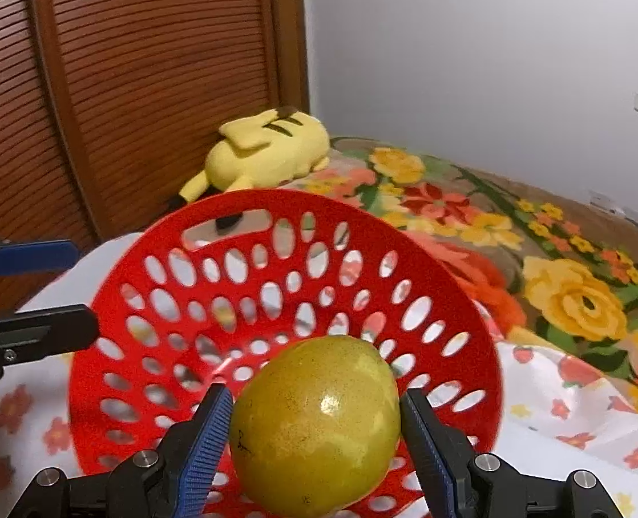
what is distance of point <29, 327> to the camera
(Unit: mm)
96 mm
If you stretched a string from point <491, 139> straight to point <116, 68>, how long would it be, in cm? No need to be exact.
176 cm
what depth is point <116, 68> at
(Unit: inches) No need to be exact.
25 in
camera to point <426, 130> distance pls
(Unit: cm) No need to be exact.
188 cm
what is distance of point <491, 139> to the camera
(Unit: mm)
1685 mm
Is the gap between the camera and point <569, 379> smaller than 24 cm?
nope
